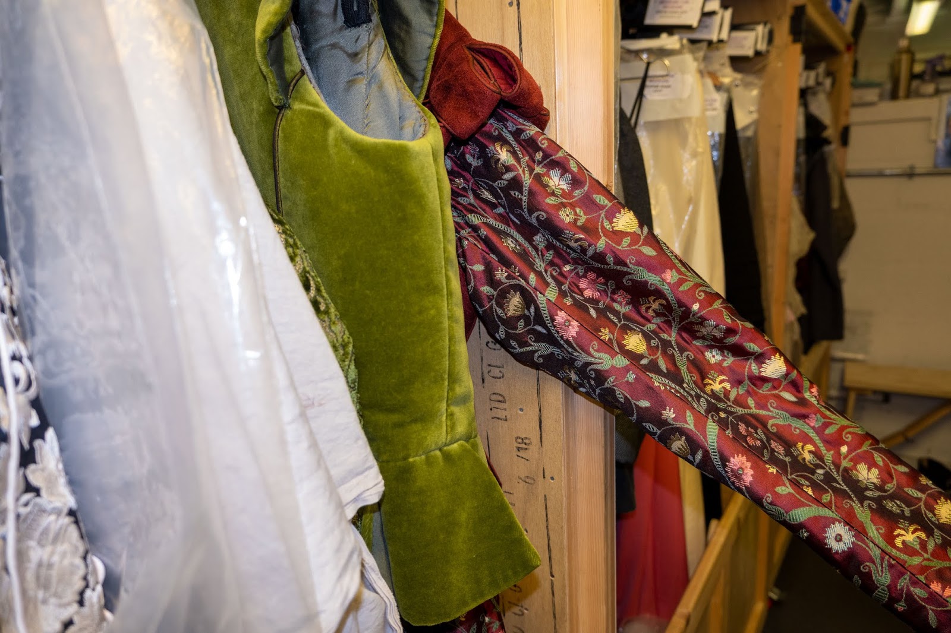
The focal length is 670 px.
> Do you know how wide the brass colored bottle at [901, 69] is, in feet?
0.3 feet
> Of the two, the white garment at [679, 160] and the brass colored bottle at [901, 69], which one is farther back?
the brass colored bottle
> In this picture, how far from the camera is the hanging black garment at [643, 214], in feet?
4.4 feet
